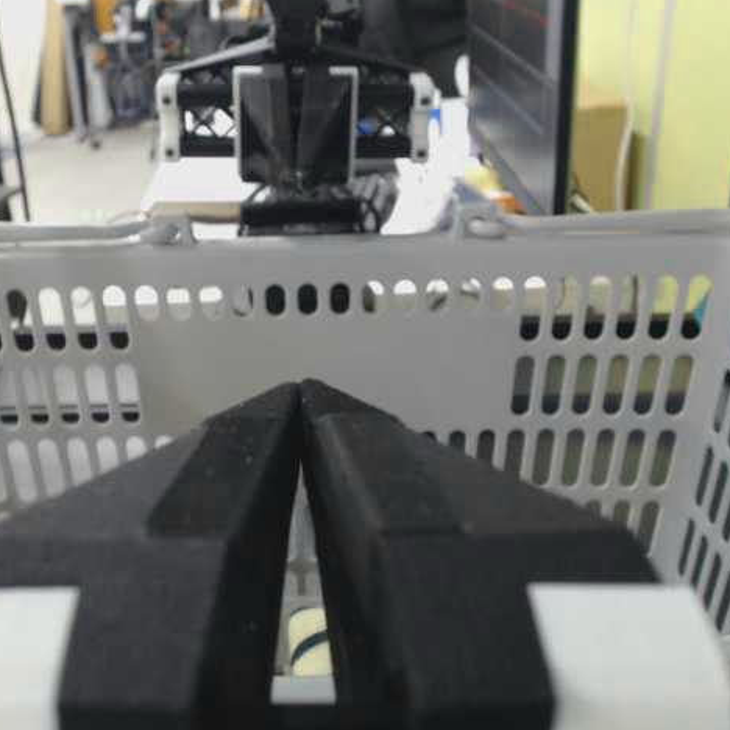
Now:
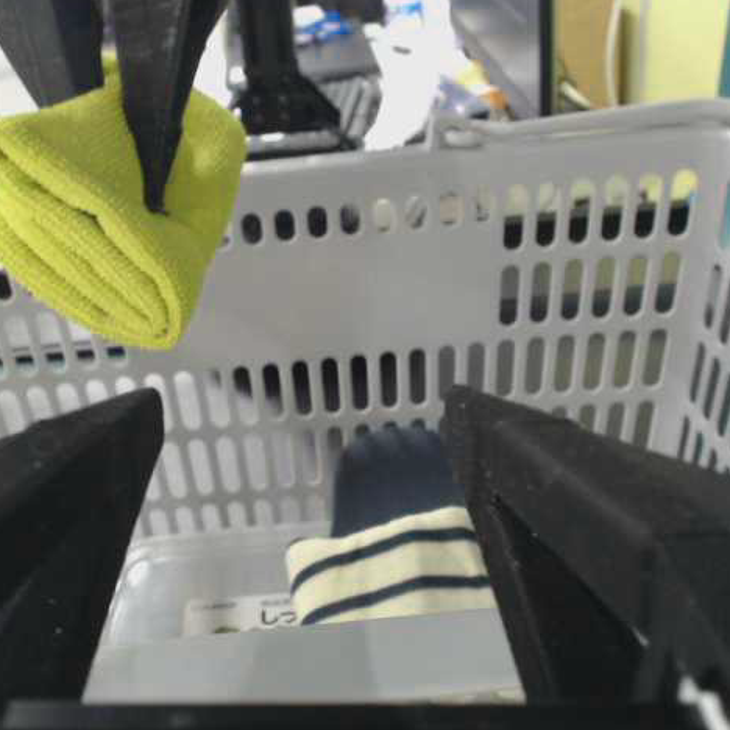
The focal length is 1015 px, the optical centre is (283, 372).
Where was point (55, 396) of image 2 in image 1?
[65, 450]
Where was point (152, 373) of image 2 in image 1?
[164, 435]
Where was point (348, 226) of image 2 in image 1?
[369, 306]
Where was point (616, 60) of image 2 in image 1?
[626, 179]
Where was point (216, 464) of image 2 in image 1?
hidden
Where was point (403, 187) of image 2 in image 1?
[426, 272]
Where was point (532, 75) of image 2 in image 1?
[547, 184]
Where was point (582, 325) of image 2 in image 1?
[592, 420]
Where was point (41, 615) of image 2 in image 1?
on the gripper
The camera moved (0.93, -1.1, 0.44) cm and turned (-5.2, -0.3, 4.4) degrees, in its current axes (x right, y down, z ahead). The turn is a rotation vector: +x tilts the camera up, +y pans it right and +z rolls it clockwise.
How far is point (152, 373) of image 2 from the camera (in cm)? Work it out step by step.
In image 1: (164, 435)
Lens distortion: small
Without the rotation = (164, 435) rotated by (5.2, 0.3, -4.4) degrees = (171, 352)
Shift in y = 352 - 373 = -21 px
Pixels from centre = 352 - 372 = -20 px
Depth = (focal length × move down - pixels from centre × move ahead) / shift = (1015 × (-1.1) - (-20) × 0.44) / (-21) = (-1116.5 - (-8.8)) / (-21) = -1107.7 / (-21) = 52.7 cm
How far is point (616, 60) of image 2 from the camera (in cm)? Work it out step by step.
In image 1: (626, 179)
Lens distortion: small
Without the rotation = (626, 179) rotated by (5.2, 0.3, -4.4) degrees = (620, 54)
Shift in y = 54 - 60 = -6 px, too small to triangulate
Depth ≈ 203.5 cm
